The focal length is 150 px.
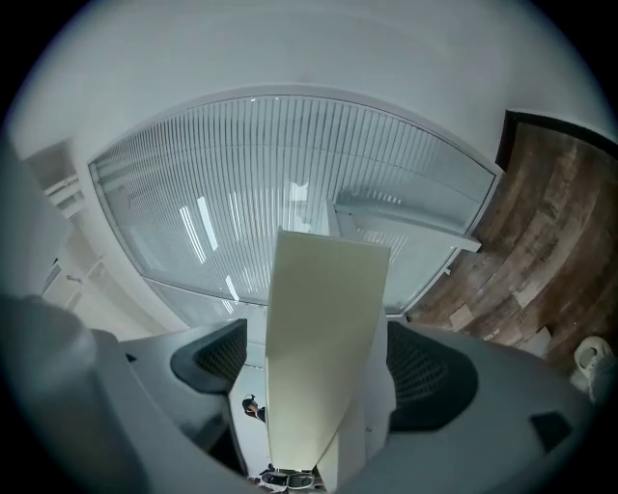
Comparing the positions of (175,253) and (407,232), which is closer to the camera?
(407,232)

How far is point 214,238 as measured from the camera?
2.015ft

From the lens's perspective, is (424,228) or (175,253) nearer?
(424,228)

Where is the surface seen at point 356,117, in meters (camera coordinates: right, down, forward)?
(0.127, -0.357, 0.309)

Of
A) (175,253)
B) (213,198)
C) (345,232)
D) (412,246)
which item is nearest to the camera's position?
(345,232)

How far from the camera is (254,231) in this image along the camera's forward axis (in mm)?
579

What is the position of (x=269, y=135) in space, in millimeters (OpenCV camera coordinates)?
(-117, -327, 355)

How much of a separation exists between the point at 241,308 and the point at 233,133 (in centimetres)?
106.6

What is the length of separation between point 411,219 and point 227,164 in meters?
0.703

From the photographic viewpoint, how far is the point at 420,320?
0.774m

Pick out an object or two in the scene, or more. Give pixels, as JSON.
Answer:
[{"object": "board", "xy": [323, 346]}]

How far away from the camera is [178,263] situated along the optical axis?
75.5 centimetres

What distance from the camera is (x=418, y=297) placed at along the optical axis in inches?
32.41

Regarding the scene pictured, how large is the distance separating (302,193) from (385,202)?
0.970 ft

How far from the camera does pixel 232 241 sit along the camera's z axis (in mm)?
620

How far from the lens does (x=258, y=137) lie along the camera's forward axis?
361 mm

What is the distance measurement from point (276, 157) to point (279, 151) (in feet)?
0.067

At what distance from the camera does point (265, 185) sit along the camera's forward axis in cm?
46.2
